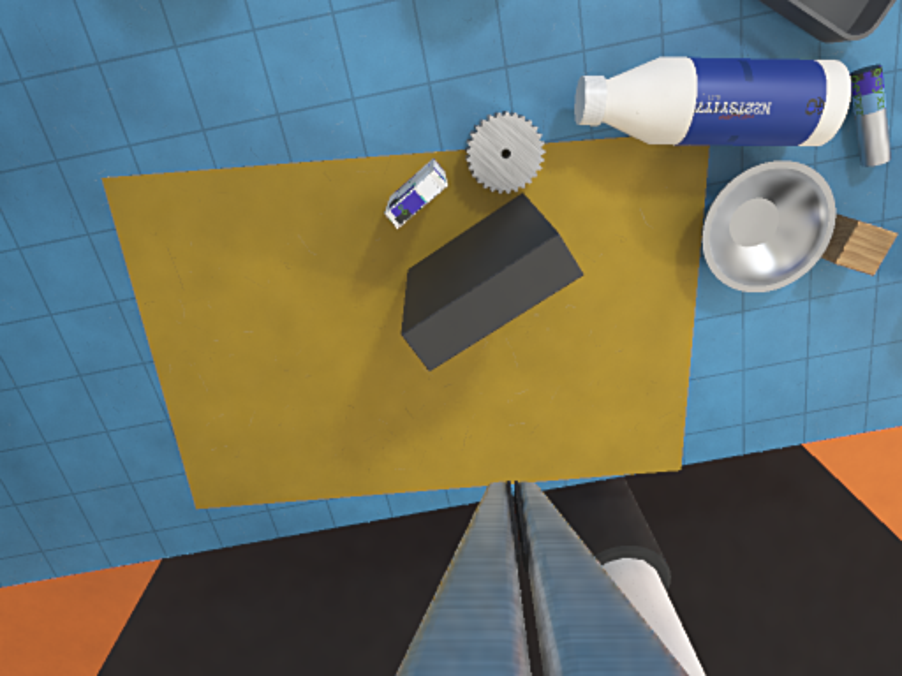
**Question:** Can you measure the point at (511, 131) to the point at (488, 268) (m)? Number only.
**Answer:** 0.120

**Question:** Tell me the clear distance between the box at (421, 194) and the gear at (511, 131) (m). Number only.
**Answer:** 0.017

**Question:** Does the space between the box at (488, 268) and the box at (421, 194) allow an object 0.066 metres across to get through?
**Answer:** no

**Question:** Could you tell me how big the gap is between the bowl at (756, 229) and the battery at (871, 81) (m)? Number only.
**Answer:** 0.036

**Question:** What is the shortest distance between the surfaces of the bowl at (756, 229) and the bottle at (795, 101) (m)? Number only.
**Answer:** 0.010

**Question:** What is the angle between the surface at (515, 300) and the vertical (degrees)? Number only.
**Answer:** 90

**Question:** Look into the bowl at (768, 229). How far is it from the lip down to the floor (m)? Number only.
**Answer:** 0.021

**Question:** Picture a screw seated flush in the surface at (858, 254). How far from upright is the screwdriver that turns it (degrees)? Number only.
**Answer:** 0

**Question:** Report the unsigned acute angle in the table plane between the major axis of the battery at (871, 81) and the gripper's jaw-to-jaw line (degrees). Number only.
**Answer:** 70

